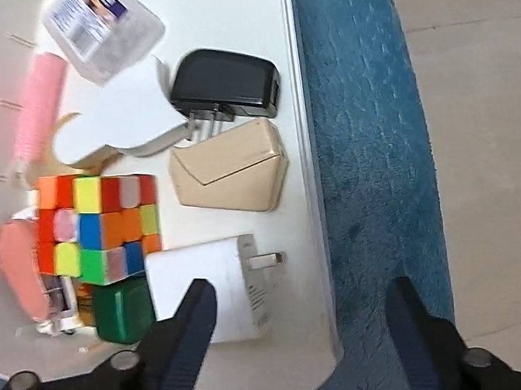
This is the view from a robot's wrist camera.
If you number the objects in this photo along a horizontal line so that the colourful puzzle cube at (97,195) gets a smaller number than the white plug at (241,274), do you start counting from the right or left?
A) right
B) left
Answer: B)
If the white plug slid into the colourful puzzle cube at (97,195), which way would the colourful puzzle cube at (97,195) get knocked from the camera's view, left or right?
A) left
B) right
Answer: A)
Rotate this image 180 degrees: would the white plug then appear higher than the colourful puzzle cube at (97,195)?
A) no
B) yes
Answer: B)
